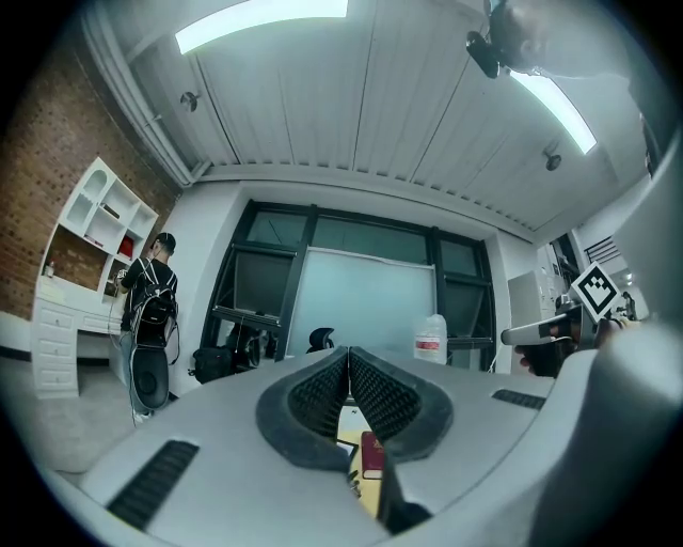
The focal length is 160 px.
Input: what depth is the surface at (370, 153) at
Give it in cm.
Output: 150.6 centimeters
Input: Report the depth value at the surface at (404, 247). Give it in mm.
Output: 2093 millimeters
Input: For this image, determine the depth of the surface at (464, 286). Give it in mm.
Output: 1920 millimeters
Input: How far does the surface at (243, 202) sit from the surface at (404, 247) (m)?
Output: 2.241 meters
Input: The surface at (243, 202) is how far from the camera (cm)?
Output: 183.7 centimeters
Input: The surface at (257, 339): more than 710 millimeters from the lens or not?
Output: yes
